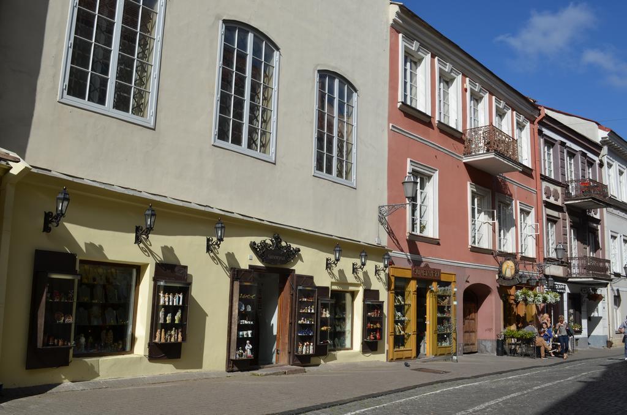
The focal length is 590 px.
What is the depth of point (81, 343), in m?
9.578
